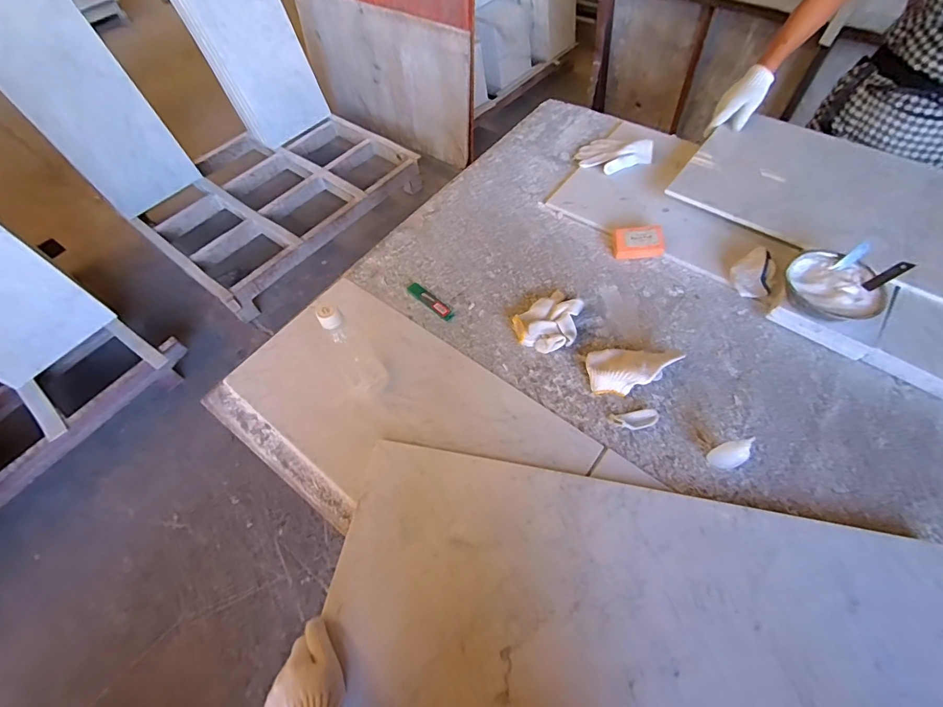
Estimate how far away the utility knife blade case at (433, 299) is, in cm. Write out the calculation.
Opposite edges: (409, 284), (452, 317)
True size: about 10.7 cm
Apparent size = sqrt((452 - 409)^2 + (317 - 284)^2) = 54 px
Focal length: about 410 px
Distance = focal length * true size / apparent size = 410 * 10.7 / 54 = 81.2 cm
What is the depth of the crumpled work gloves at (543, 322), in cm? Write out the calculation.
Opposite edges: (511, 322), (574, 322)
True size: about 11.5 cm
Apparent size = 574 - 511 = 63 px
Distance = focal length * true size / apparent size = 410 * 11.5 / 63 = 74.8 cm
